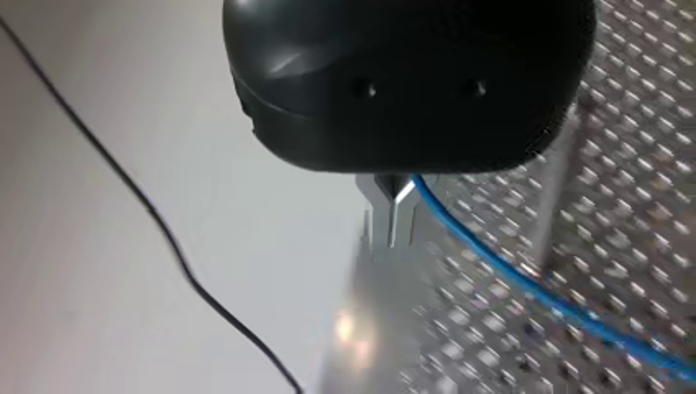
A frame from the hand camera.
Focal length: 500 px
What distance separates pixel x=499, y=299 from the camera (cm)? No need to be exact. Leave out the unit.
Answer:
29
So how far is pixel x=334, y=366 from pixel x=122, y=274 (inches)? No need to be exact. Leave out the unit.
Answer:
7
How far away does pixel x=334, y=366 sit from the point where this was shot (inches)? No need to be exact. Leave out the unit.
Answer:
12
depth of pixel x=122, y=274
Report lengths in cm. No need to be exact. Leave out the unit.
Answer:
37
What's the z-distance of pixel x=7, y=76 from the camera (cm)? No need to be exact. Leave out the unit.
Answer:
52
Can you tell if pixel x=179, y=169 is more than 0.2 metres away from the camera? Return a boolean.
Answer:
true
